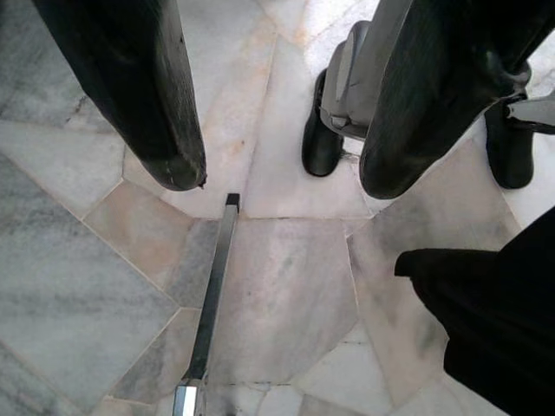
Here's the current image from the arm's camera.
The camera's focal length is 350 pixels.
Is the surface at (334, 394) more distant from the camera than 0.3 m?
Answer: Yep.
Give the depth of the surface at (493, 126) relative to the camera.
Answer: Roughly 0.61 m.
Find the distance between the surface at (511, 91) and the surface at (493, 126).
Answer: I'd say 0.66 m.
depth of the surface at (100, 399)
Answer: Approximately 0.66 m.
I want the one farther from the camera, the surface at (114, 326) or the surface at (511, 91).
Answer: The surface at (114, 326) sits farther back.
